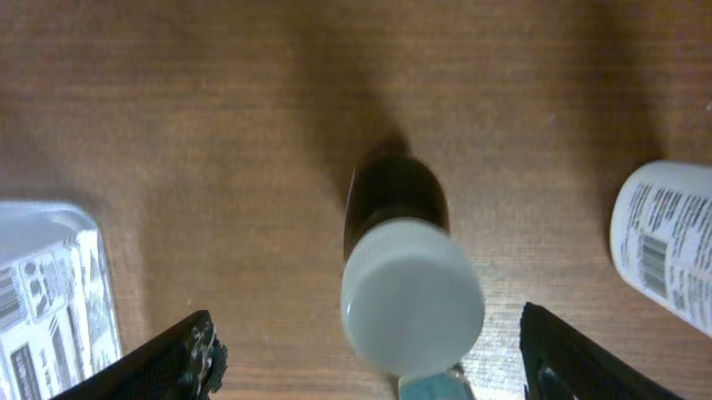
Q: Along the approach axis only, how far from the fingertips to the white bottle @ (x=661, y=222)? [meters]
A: 0.058
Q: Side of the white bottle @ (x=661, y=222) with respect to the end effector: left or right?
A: right
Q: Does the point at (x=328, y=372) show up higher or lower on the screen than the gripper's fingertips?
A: lower
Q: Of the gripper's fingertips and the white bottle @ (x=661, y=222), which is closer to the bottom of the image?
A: the gripper's fingertips
